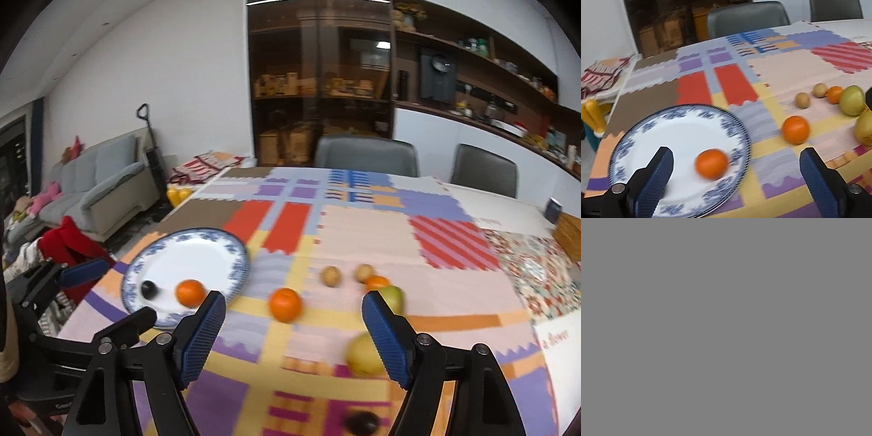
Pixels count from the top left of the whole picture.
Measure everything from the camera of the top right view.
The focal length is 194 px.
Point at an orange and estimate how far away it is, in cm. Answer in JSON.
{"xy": [711, 163], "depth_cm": 21.2}
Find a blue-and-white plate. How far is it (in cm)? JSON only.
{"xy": [663, 133], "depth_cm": 30.5}
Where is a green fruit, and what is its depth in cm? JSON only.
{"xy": [851, 100], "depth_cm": 26.5}
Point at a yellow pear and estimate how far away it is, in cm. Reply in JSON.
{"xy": [870, 127], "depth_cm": 21.2}
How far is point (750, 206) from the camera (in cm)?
19.4
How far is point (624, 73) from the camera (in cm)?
117.9
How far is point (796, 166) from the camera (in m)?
0.23
